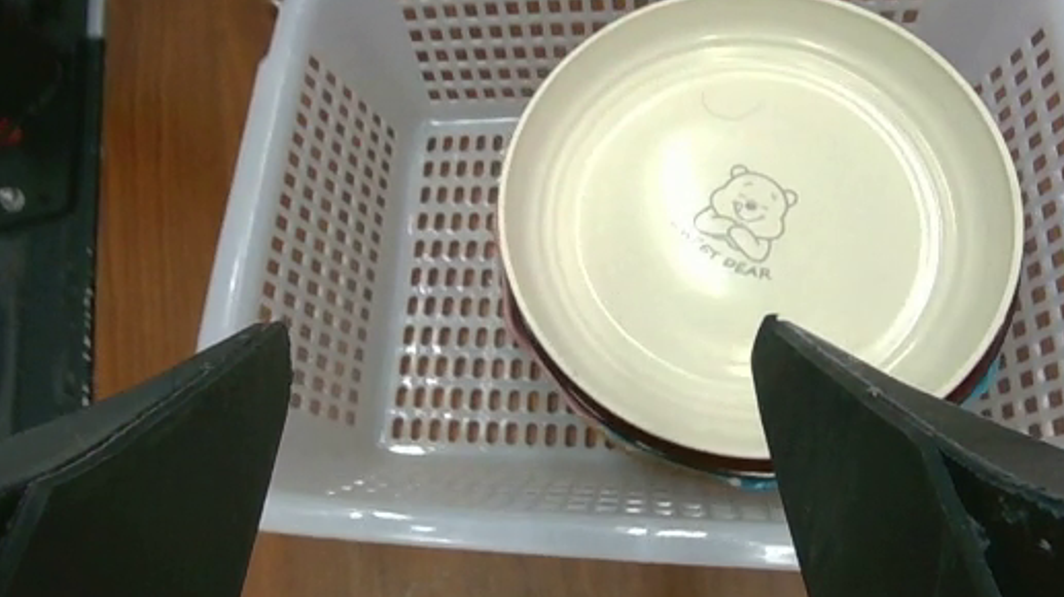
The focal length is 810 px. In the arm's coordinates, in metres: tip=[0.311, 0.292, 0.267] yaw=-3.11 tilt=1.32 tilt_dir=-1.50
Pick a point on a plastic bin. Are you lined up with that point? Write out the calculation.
Plastic bin: at (431, 435)
Spot straight below the gripper: (594, 488)
Error right in the picture ≈ -0.083 m
Error up in the picture ≈ 0.036 m
Picture right, in the arm's axes = (cos(yaw), sin(yaw)) = (cos(-3.11), sin(-3.11)) = (-1.000, -0.032)
Picture up, in the arm's axes = (-sin(yaw), cos(yaw)) = (0.032, -1.000)
Move = error right × picture right + error up × picture up = -0.083 × (-1.000, -0.032) + 0.036 × (0.032, -1.000) = (0.084, -0.033) m
Target = tip + move = (0.311, 0.292) + (0.084, -0.033) = (0.395, 0.259) m
Distance to move = √(0.084² + (-0.033)²) = 0.090 m
Lined up (within 0.02 m)? 0.090 ≥ 0.02, so no
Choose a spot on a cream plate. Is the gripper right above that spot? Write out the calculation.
Cream plate: at (746, 155)
Spot straight below the gripper: (594, 488)
Error right in the picture ≈ 0.071 m
Error up in the picture ≈ 0.133 m
Picture right, in the arm's axes = (cos(yaw), sin(yaw)) = (cos(-3.11), sin(-3.11)) = (-1.000, -0.032)
Picture up, in the arm's axes = (-sin(yaw), cos(yaw)) = (0.032, -1.000)
Move = error right × picture right + error up × picture up = 0.071 × (-1.000, -0.032) + 0.133 × (0.032, -1.000) = (-0.067, -0.135) m
Target = tip + move = (0.311, 0.292) + (-0.067, -0.135) = (0.244, 0.157) m
Distance to move = √((-0.067)² + (-0.135)²) = 0.151 m
Lined up (within 0.02 m)? 0.151 ≥ 0.02, so no
